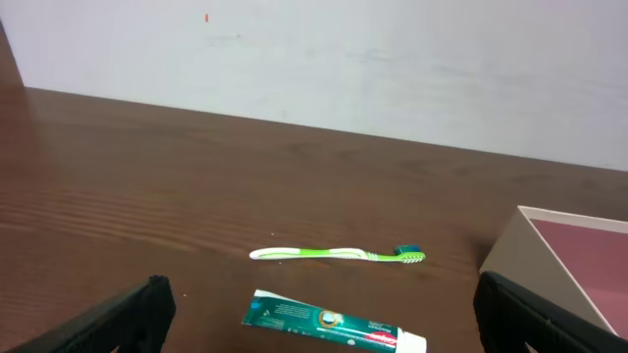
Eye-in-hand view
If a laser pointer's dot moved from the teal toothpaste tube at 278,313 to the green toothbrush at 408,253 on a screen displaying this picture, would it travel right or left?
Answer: right
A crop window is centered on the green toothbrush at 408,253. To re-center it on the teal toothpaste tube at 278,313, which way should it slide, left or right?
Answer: left
